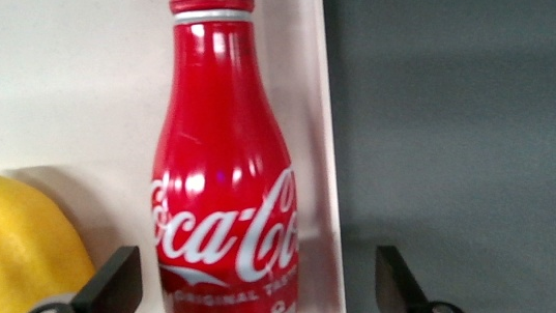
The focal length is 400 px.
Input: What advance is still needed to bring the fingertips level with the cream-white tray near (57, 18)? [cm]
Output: 2.6
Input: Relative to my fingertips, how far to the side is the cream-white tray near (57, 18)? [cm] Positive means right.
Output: -8.5
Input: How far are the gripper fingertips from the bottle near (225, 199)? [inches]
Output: 1.8
